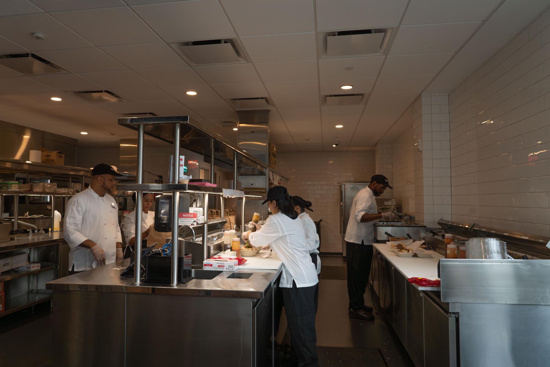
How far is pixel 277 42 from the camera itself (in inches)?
125

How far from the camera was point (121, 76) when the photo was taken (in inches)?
159

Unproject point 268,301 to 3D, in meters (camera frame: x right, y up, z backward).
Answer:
(-0.05, -0.83, -2.48)

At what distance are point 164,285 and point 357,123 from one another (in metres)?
5.00

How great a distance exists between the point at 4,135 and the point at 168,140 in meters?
5.18

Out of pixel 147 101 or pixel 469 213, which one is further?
pixel 147 101

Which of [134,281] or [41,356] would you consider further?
[41,356]

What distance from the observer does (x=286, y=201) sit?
286cm

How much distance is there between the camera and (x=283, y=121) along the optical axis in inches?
240

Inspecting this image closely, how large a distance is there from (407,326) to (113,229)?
2904mm

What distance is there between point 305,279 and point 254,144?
317 cm

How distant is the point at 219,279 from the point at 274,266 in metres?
0.62

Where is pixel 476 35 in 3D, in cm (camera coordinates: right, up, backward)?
(172, 127, -302)

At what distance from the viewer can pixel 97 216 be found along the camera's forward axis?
3381 mm

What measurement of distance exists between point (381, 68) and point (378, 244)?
210cm

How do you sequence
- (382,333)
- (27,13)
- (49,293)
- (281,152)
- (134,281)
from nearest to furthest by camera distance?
(134,281) < (27,13) < (382,333) < (49,293) < (281,152)

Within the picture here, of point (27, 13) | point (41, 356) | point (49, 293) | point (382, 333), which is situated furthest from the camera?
point (49, 293)

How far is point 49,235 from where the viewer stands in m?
4.93

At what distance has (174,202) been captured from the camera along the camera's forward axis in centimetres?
218

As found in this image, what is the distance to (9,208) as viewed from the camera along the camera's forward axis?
6090mm

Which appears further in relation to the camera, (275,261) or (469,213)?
(469,213)

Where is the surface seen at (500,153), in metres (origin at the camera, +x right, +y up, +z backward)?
(2.14, 0.28, -3.35)

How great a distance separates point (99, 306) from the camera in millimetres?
2133
